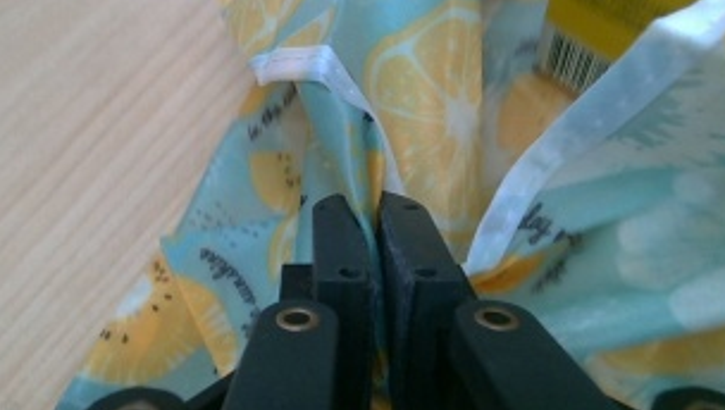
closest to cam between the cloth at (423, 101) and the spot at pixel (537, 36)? Should be the cloth at (423, 101).
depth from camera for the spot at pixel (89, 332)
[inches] 6.0 in from the camera.
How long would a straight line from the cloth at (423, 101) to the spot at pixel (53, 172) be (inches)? Estimated: 5.6 in.
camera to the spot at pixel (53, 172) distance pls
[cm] Somewhere near 17.9 cm.
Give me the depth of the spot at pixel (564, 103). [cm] I'd estimate 16.1 cm.
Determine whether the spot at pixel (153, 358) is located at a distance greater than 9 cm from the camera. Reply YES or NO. YES
